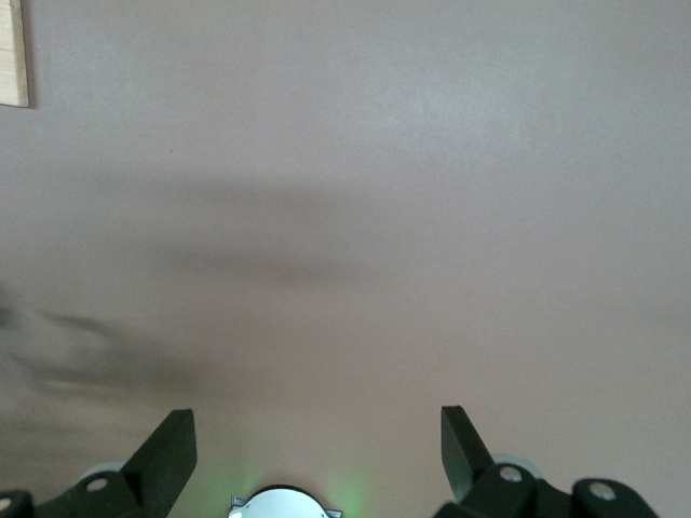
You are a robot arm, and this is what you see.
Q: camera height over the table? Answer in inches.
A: 22
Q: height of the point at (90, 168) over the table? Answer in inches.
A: 0
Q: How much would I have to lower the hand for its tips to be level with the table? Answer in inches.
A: 16
